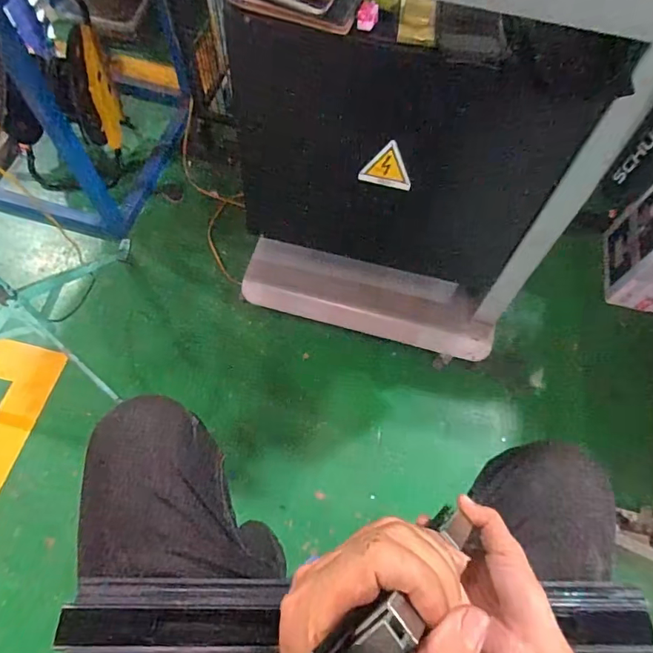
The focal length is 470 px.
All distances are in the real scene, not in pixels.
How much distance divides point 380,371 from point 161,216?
82.4 centimetres

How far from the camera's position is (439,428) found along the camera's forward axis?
4.160 feet

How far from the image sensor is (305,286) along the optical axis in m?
1.33

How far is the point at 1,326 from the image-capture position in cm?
97.8

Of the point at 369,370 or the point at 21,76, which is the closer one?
the point at 21,76

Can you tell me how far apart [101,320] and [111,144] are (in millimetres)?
580

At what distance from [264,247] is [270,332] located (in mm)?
236

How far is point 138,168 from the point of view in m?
1.54

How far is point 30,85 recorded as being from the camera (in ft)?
3.25

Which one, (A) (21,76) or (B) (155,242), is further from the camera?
(B) (155,242)

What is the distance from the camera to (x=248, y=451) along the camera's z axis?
3.789 ft

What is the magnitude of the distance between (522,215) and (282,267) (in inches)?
25.08

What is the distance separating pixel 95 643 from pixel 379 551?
362 millimetres

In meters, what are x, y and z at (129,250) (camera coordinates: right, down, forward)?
(-0.587, -0.225, 1.422)

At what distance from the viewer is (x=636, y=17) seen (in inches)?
30.94

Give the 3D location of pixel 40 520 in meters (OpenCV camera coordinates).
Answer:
(-0.684, 0.465, 1.139)

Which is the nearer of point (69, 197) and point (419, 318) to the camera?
point (419, 318)

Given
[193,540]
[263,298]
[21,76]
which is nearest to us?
[193,540]

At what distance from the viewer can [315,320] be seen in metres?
1.34

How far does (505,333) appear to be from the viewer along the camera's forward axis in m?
1.38

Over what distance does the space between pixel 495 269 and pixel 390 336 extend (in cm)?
37.7

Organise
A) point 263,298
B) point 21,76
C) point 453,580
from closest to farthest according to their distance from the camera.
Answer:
point 453,580 < point 21,76 < point 263,298

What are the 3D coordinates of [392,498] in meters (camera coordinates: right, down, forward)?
(0.167, 0.434, 1.191)
